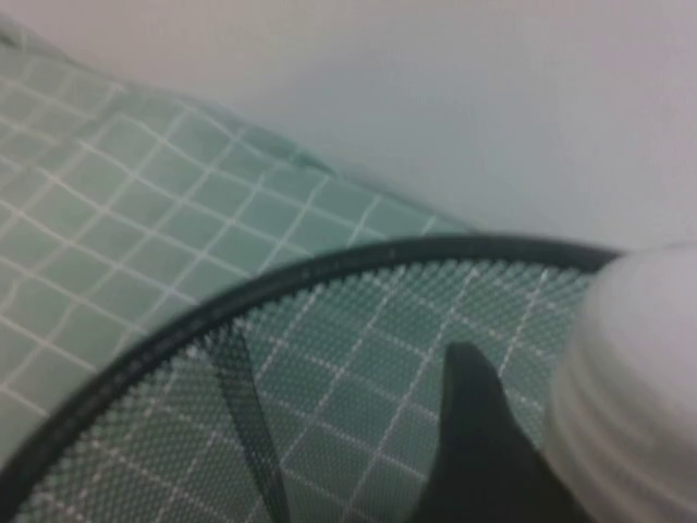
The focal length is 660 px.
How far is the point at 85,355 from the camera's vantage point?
49.0cm

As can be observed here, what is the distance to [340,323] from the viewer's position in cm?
51.2

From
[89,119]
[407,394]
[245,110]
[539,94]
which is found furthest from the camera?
[89,119]

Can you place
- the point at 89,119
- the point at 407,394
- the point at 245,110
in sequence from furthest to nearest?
1. the point at 89,119
2. the point at 245,110
3. the point at 407,394

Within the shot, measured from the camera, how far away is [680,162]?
388 millimetres

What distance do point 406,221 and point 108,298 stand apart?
25.3 cm

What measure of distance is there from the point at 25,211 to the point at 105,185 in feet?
0.227

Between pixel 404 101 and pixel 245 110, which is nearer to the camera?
pixel 404 101

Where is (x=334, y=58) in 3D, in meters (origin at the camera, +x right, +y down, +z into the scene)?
(-0.008, -0.152, 0.464)

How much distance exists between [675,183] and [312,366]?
0.893ft

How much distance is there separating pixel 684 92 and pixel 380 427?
0.898 ft

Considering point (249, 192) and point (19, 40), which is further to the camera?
point (19, 40)

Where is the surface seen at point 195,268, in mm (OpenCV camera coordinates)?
(-124, -6, 542)

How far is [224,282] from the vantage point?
0.533m

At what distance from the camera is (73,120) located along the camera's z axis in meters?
0.661

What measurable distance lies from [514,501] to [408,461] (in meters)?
0.382

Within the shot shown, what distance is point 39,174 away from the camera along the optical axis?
1.997 feet

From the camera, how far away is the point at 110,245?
55.5 centimetres

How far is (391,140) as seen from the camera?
0.497 meters

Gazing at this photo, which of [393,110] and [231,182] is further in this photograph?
[231,182]

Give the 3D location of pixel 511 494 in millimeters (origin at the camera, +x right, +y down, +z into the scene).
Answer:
(18, 24, 72)

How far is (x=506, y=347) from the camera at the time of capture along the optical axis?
494 mm

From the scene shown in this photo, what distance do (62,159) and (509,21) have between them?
0.435m
